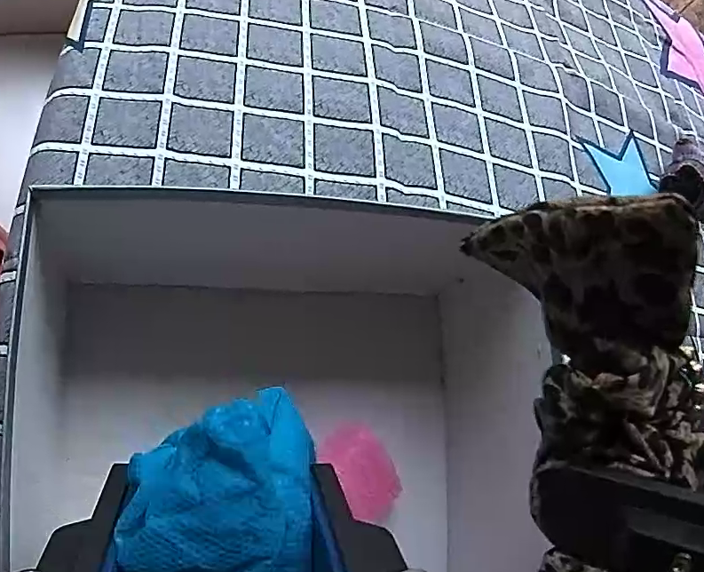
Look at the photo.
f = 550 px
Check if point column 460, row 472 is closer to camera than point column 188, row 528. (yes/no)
no
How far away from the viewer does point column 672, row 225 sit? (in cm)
9.4 cm
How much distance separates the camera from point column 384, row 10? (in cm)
37.9 cm
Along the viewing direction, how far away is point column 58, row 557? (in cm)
7.2 cm
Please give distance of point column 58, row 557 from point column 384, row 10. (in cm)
40.6 cm
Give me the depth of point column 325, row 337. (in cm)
27.7 cm
